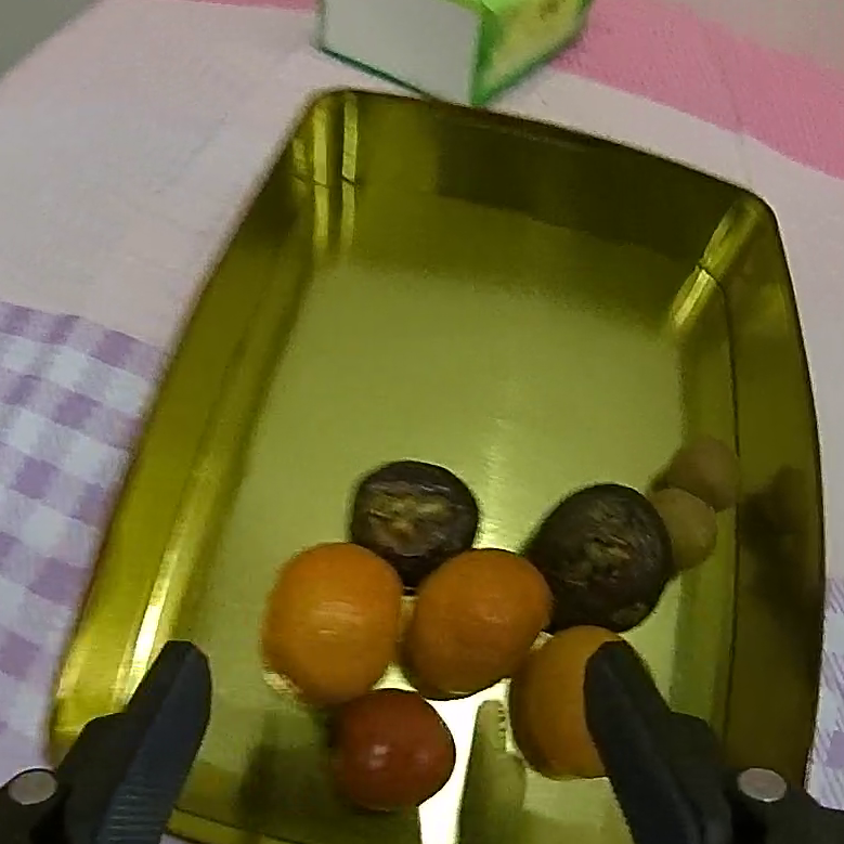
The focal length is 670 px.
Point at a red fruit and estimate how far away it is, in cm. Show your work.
Location: (390, 750)
Endpoints: (331, 755), (454, 745)
Apparent span = √((454 − 331)² + (755 − 745)²) = 123 px
Physical span ≈ 2.9 cm
Distance = focal length × physical span / apparent span = 670 × 2.9 / 123 = 15.8 cm
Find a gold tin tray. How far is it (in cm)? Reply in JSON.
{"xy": [229, 437], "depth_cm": 20.4}
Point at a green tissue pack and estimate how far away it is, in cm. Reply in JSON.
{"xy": [455, 3], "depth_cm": 23.7}
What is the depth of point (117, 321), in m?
0.221
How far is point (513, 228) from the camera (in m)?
0.249
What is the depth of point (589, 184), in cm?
22.8
